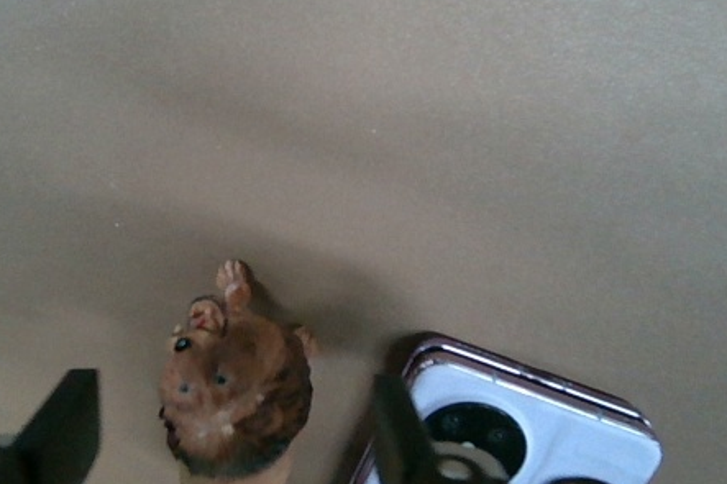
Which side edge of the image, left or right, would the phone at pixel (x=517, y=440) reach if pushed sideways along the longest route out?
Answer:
Left
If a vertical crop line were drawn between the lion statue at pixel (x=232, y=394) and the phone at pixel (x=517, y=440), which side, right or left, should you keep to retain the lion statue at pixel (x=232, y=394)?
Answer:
Left
